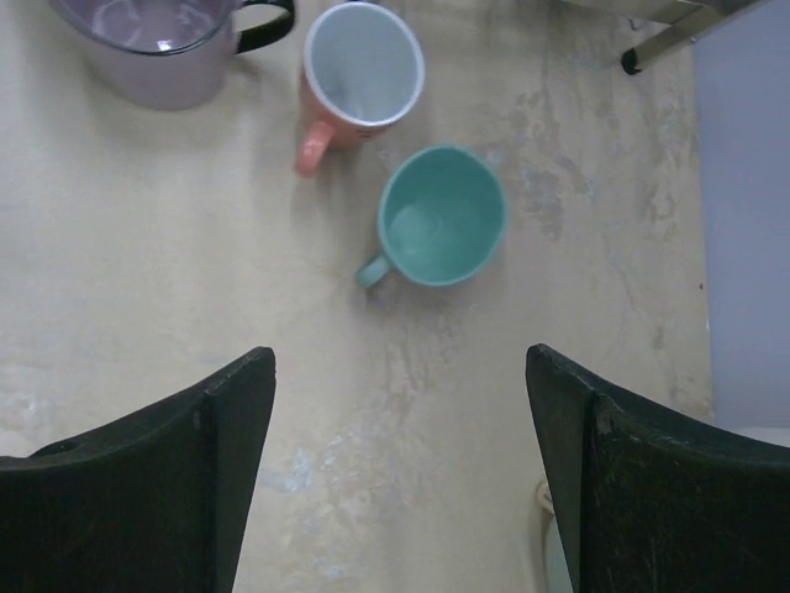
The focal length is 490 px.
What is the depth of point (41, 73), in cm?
28.9
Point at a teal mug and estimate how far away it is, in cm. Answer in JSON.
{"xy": [442, 210], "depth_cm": 36.8}
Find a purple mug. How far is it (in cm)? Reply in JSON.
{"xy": [163, 52], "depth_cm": 23.5}
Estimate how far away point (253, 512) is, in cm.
33.5
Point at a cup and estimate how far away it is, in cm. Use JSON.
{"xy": [363, 73], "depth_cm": 30.1}
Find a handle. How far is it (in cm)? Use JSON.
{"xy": [374, 271], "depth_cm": 31.0}
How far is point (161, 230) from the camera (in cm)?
31.3
